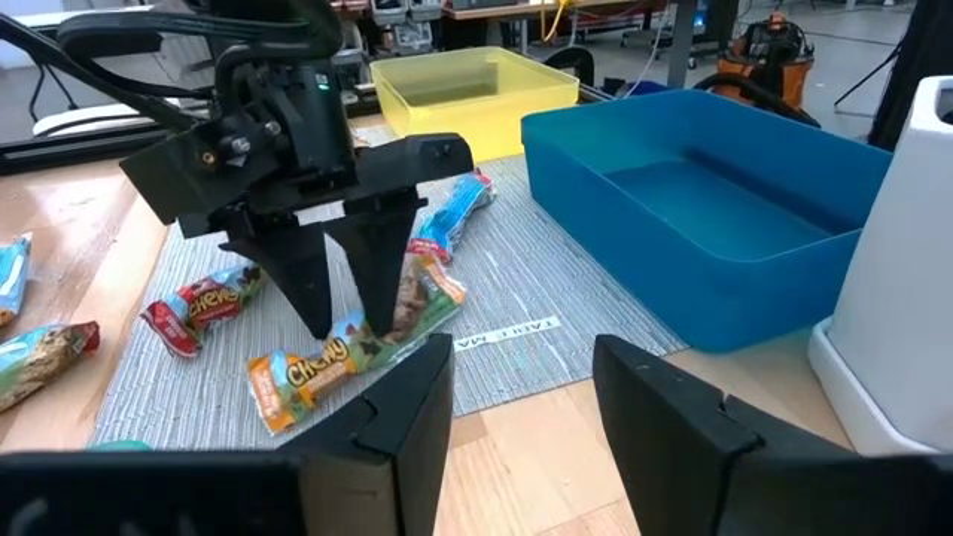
1. Is the small white label near x=533, y=326 beyond where the jaws end up after a 10 centimeters advance along their pointing direction?
[A] No [B] Yes
[B] Yes
2. For this frame, decide whether the end effector is aligned with the small white label near x=533, y=326 to within 4.6 centimeters.
[A] Yes [B] No
[B] No
